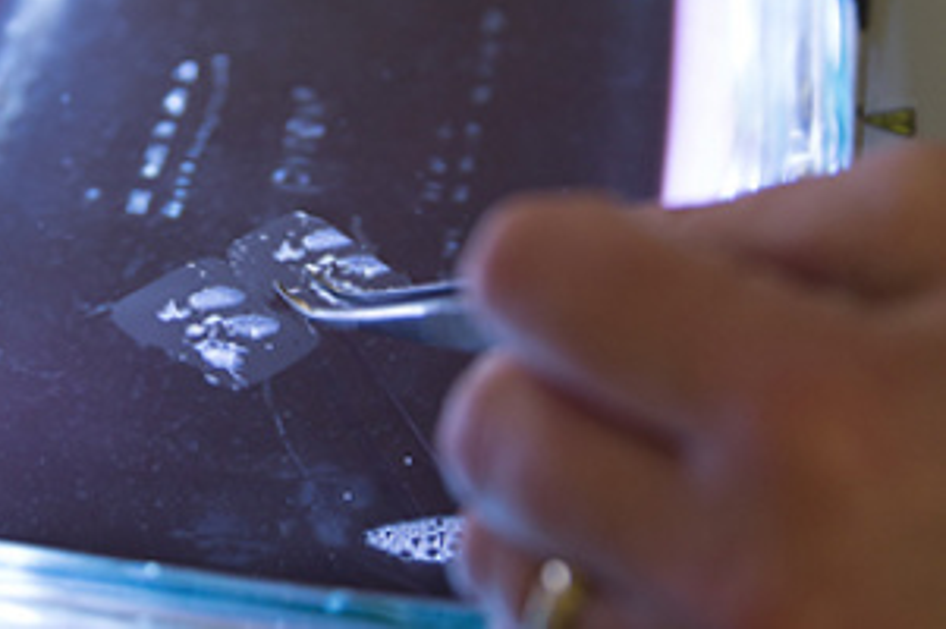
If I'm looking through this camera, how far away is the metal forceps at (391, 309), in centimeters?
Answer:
Around 41.1 cm.
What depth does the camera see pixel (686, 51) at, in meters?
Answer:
Somewhere near 0.501 m.
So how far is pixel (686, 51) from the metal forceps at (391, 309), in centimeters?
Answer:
Approximately 11.6 cm.
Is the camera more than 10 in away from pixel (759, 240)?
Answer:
Yes
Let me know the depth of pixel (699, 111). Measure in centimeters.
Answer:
48.4 cm.
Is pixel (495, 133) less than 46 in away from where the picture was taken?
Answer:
Yes
